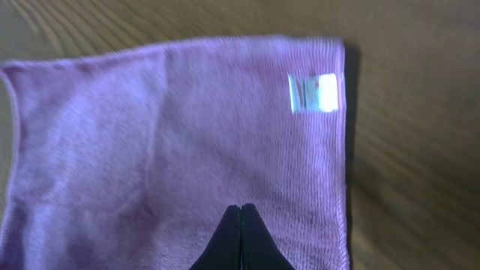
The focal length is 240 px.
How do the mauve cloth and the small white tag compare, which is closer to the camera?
the small white tag
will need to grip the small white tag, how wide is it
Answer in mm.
~30 mm
